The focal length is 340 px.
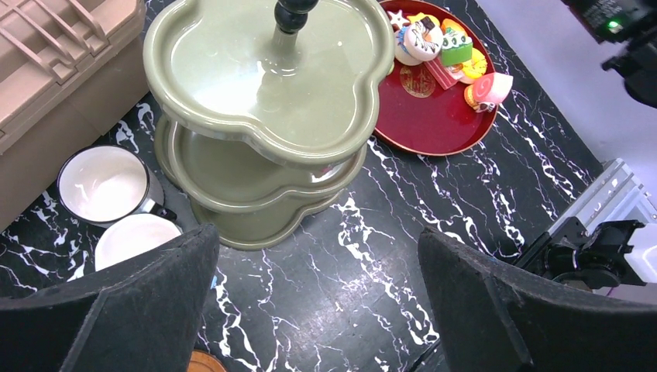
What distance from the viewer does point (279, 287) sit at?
18.26 inches

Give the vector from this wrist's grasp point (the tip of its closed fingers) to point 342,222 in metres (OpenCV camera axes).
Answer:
(0.032, 0.033, 0.358)

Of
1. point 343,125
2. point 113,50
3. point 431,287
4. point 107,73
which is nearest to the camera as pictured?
point 431,287

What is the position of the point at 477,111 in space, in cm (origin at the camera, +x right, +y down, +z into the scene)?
(28.4, -14.1, 60.9)

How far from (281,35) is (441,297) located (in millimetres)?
209

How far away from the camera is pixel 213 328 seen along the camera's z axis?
1.417 feet

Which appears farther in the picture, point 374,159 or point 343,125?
point 374,159

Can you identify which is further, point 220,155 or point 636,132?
point 636,132

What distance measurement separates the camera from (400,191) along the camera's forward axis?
543 mm

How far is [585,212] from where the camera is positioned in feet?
2.057

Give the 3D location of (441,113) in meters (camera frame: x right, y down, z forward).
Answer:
(0.211, -0.135, 0.593)

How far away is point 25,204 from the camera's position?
0.397 metres

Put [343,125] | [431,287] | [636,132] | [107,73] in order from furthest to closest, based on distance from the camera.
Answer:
[636,132] > [107,73] > [343,125] > [431,287]

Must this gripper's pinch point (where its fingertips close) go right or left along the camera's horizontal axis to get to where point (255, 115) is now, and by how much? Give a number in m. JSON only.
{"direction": "left", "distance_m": 0.048}

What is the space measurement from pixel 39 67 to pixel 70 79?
2.8cm

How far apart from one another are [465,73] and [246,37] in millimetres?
463

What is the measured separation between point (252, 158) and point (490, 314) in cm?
29.5

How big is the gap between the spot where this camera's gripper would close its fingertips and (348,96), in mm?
159

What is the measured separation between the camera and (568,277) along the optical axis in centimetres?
53.1

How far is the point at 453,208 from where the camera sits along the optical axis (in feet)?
1.836

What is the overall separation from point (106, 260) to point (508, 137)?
65.7 centimetres

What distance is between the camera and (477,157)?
0.596m

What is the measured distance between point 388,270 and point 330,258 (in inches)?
3.64

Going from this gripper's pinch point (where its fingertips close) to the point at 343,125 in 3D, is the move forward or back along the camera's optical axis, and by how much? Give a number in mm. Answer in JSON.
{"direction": "forward", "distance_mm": 117}

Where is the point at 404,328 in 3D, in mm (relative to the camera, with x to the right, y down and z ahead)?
(122, 205, 492)

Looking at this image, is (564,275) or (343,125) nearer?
(343,125)

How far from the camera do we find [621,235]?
1.516 feet
